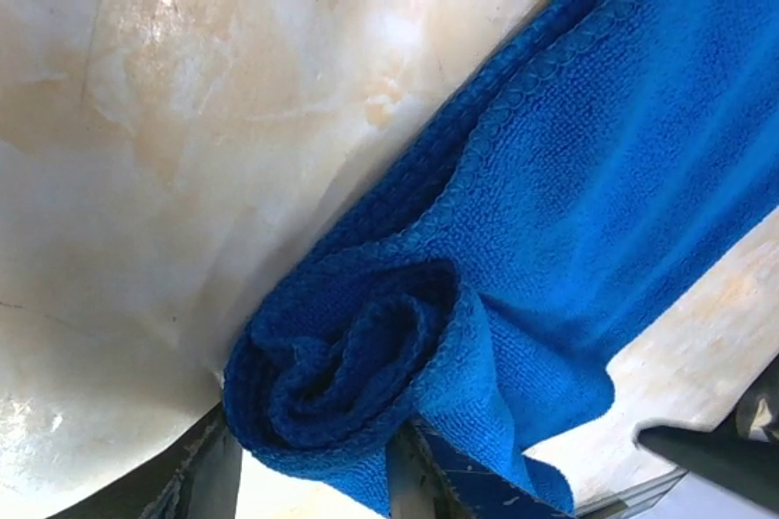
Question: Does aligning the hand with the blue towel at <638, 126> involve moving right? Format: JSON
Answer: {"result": true}

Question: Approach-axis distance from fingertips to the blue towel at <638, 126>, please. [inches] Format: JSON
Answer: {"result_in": 2.0}

